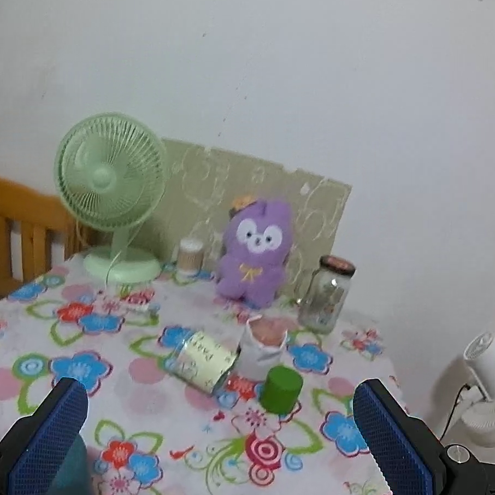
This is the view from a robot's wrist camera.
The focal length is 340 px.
1. To make space for a caption beside the green fan, away from the purple plush, should the image be padded on the left or right edge? Format: JSON
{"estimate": "left"}
2. If you swept your gaze across the photo from one side edge to the other, which edge, left or right, should you start from to reach the green fan as early as possible? Format: JSON
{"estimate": "left"}
